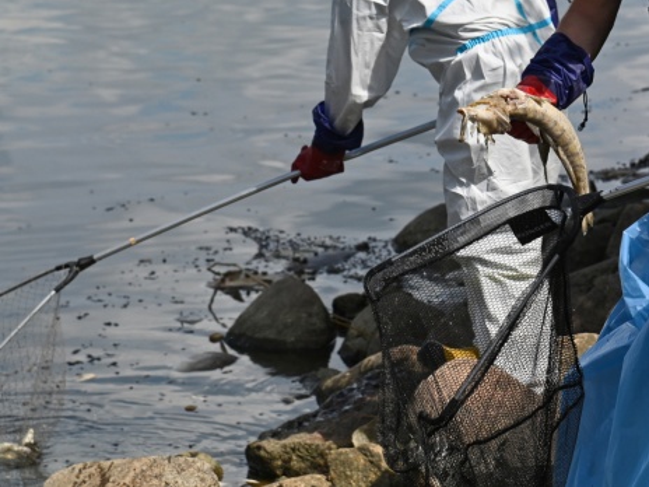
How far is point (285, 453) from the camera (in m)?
11.479
